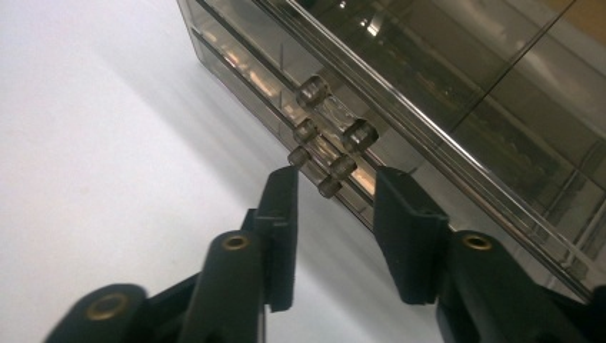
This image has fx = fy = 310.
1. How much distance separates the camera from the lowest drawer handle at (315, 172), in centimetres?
18.2 cm
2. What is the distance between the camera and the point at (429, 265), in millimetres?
75 mm
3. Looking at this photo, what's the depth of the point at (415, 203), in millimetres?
78 mm
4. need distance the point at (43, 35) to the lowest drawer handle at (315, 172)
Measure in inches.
8.5 in
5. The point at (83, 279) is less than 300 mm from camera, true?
yep
